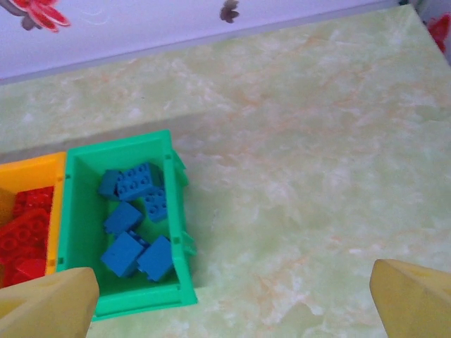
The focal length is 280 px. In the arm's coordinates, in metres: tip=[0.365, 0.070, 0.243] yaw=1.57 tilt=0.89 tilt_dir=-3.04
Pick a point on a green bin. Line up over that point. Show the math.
Green bin: at (141, 302)
Going straight down, the gripper lands at: (259, 293)
Error right in the image: about -0.117 m
Error up in the image: about -0.007 m
Image right, in the arm's axes = (cos(yaw), sin(yaw)) = (cos(1.57), sin(1.57)) = (0.001, 1.000)
Image up, in the arm's axes = (-sin(yaw), cos(yaw)) = (-1.000, 0.001)
Move = error right * image right + error up * image up = -0.117 * (0.001, 1.000) + (-0.007) * (-1.000, 0.001) = (0.007, -0.117) m
Target = tip + move = (0.365, 0.070) + (0.007, -0.117) = (0.372, -0.047) m
Distance to move = sqrt(0.007^2 + (-0.117)^2) = 0.117 m
Lined up before the move (within 0.02 m)? 0.117 >= 0.02, so no
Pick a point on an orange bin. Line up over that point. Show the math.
Orange bin: at (32, 165)
Going straight down, the gripper lands at: (259, 293)
Error right in the image: about -0.244 m
Error up in the image: about 0.135 m
Image right, in the arm's axes = (cos(yaw), sin(yaw)) = (cos(1.57), sin(1.57)) = (0.001, 1.000)
Image up, in the arm's axes = (-sin(yaw), cos(yaw)) = (-1.000, 0.001)
Move = error right * image right + error up * image up = -0.244 * (0.001, 1.000) + 0.135 * (-1.000, 0.001) = (-0.135, -0.244) m
Target = tip + move = (0.365, 0.070) + (-0.135, -0.244) = (0.230, -0.174) m
Distance to move = sqrt((-0.135)^2 + (-0.244)^2) = 0.279 m
Lined up before the move (within 0.02 m)? 0.279 >= 0.02, so no
